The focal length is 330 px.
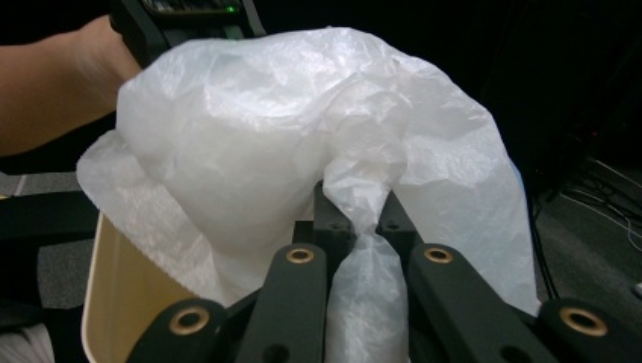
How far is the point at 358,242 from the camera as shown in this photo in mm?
84

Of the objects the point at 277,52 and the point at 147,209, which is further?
the point at 147,209

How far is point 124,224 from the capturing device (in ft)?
0.529

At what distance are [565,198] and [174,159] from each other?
222.8cm

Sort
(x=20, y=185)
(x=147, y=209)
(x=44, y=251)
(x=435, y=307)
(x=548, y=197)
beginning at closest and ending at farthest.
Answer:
(x=435, y=307), (x=147, y=209), (x=44, y=251), (x=20, y=185), (x=548, y=197)

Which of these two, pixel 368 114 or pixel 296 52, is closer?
pixel 368 114

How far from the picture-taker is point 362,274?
7.6 cm

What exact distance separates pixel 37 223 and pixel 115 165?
15.94 inches

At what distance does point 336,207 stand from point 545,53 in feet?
5.597

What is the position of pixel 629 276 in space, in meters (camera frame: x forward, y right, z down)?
(1.442, 1.367, 0.414)

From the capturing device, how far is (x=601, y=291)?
1358 millimetres

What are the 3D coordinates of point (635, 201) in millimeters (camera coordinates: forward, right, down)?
(1863, 1801, 112)

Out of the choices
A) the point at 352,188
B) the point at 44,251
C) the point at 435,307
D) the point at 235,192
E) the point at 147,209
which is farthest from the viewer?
the point at 44,251

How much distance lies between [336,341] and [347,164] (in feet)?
0.162

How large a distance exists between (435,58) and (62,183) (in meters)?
1.781

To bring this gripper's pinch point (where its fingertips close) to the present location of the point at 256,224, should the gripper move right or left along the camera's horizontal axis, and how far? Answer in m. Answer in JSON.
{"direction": "left", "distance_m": 0.034}

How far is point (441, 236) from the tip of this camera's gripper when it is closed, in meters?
0.042

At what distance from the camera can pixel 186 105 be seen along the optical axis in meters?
0.120

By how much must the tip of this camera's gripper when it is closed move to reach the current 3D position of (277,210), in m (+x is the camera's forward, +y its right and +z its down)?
(0.012, -0.025, 0.003)

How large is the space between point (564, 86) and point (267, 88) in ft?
5.732

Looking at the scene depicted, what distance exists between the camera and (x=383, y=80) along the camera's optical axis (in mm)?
117

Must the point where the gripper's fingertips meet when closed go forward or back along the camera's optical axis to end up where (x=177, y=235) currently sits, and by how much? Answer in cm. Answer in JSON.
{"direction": "forward", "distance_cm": 4.8}

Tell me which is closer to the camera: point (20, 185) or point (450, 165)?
point (450, 165)

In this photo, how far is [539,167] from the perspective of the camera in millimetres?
1751

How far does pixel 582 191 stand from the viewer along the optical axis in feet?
6.216

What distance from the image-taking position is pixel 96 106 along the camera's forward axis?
1.023 ft

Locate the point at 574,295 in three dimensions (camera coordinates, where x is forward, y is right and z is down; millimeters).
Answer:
(1325, 1038, 462)
